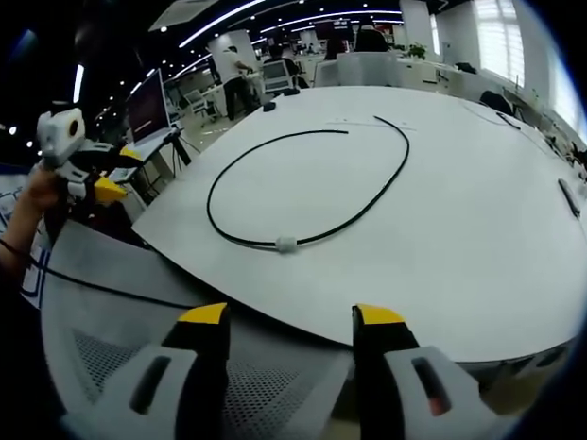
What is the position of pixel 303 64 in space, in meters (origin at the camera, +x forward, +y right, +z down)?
(3.843, 0.250, -3.845)

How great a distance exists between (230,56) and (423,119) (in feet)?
12.376

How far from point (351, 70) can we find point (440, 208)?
1.260 meters

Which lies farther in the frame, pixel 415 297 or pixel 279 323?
pixel 279 323

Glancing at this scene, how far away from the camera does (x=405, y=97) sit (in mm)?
672

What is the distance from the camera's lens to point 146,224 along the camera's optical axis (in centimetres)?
47.5

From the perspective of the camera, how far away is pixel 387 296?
0.219m

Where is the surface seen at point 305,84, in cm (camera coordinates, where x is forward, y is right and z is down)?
(283.0, 20.5, -230.5)

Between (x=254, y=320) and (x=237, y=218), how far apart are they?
203mm

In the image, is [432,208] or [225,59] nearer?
[432,208]

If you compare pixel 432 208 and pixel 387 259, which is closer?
pixel 387 259

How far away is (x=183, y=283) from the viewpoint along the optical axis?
315 mm

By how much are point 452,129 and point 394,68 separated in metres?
0.890

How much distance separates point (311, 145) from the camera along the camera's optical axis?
0.504 meters

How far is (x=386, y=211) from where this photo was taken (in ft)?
1.010

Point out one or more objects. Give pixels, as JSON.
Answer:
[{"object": "white cable gland", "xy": [285, 245]}]

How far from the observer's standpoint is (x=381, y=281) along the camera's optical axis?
0.235 metres

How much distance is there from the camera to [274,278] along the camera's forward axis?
279 millimetres
